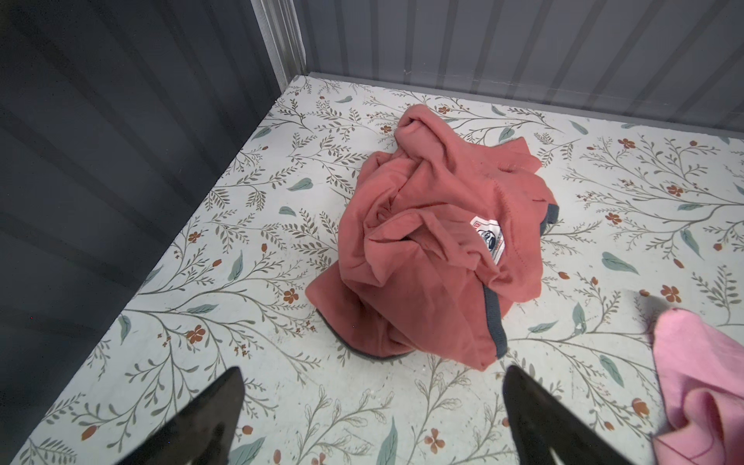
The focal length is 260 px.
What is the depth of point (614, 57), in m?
0.35
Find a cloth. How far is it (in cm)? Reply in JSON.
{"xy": [401, 294], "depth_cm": 18.8}
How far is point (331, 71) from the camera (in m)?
0.48
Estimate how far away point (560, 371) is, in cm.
21.6
